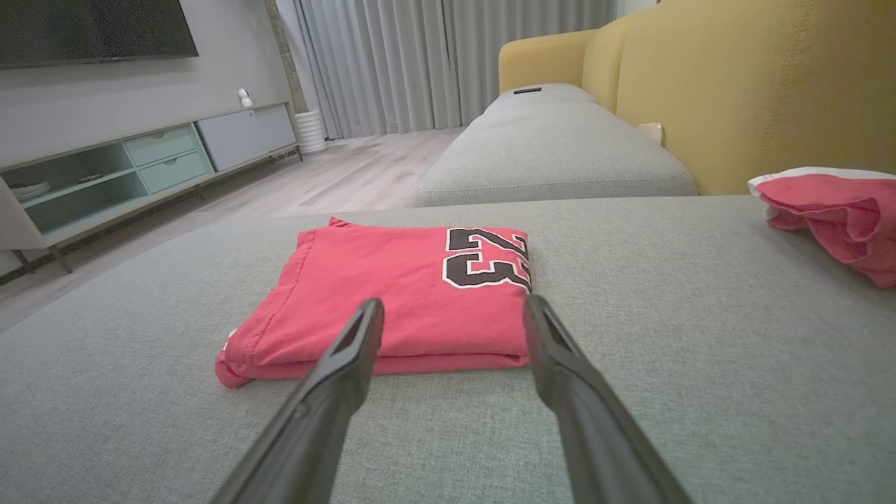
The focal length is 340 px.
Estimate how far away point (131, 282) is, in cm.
40.4
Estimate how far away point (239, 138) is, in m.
2.384
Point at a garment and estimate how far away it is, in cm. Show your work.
Pixel: (405, 294)
Edge pixels: (261, 304), (531, 284)
Apparent span = √((531 − 261)² + (304 − 284)²) = 271 px
Physical span ≈ 19.6 cm
Depth = focal length × physical span / apparent span = 340 × 19.6 / 271 = 24.6 cm
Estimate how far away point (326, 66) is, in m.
3.665
